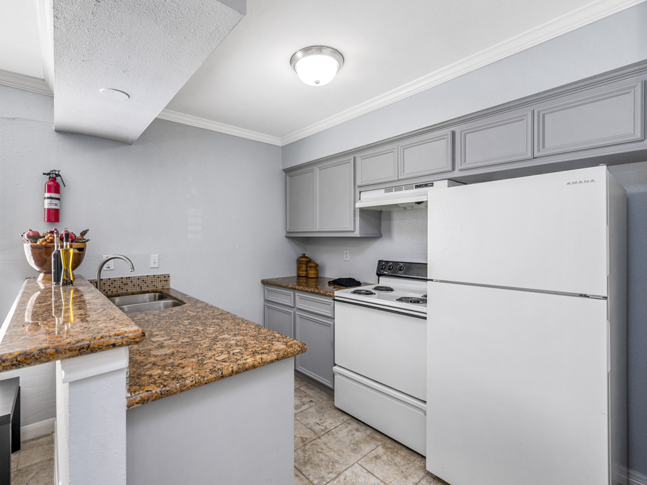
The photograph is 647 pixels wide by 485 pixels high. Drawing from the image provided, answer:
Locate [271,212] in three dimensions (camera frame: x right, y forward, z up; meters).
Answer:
(-0.59, 3.55, 0.34)

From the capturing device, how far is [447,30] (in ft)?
6.00

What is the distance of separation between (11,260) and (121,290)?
0.71m

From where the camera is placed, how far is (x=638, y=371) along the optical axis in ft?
5.87

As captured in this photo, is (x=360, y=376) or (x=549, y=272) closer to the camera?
(x=549, y=272)

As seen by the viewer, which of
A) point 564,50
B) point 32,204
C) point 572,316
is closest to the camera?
point 572,316

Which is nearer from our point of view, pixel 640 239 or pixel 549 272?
pixel 549 272

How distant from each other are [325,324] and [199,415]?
180 centimetres

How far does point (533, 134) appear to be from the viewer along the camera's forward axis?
1.89 meters

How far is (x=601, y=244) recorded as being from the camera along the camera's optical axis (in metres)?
1.36

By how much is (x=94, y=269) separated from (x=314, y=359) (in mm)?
1952

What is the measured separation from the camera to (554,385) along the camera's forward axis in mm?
1450

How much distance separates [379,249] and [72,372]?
2.60m

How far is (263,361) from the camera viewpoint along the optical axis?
1.10 meters

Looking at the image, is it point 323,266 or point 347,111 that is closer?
point 347,111

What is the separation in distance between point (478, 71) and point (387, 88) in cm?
63

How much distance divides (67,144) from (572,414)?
3.41 m

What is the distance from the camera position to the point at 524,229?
1.55 metres

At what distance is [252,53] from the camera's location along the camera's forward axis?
1978 millimetres

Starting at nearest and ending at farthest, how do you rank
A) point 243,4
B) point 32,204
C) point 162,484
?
1. point 162,484
2. point 243,4
3. point 32,204

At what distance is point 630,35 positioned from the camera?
5.26ft

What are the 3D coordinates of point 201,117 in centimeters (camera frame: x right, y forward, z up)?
(-115, 293, 116)

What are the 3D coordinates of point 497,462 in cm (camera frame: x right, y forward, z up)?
(84, 160, -108)
